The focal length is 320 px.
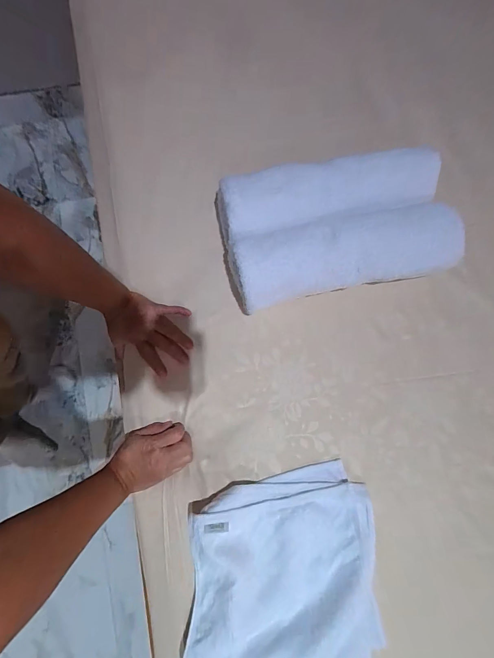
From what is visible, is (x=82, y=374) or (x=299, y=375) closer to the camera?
(x=299, y=375)

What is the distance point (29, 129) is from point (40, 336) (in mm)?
744

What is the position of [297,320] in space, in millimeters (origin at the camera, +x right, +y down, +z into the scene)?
(81, -13, 502)

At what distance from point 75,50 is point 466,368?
3.981ft

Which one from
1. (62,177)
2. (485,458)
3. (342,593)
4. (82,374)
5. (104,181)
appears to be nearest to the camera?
(342,593)

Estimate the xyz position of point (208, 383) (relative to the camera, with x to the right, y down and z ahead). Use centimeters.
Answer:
(-6.1, 8.6, 49.7)

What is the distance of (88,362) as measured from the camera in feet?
3.158

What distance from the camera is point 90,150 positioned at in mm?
1134

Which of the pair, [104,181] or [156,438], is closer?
[156,438]

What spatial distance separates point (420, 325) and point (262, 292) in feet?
0.889

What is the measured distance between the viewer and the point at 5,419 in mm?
891

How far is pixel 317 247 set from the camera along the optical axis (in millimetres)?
434

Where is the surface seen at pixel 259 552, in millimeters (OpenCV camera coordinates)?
(17, 300, 423)

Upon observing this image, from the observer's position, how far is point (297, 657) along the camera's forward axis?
390 mm

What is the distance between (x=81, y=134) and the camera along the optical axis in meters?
1.091

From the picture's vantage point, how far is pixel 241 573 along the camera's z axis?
1.343ft

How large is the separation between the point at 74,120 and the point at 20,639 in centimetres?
151.7

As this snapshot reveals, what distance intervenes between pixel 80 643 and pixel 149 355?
826 millimetres

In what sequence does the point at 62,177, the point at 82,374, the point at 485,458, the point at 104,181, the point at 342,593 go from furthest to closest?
1. the point at 104,181
2. the point at 62,177
3. the point at 82,374
4. the point at 485,458
5. the point at 342,593

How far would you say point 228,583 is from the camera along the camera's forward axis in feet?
1.332

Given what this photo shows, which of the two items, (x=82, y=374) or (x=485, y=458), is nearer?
(x=485, y=458)

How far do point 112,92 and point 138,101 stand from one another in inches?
3.57

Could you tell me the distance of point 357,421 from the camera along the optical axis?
48.2 centimetres
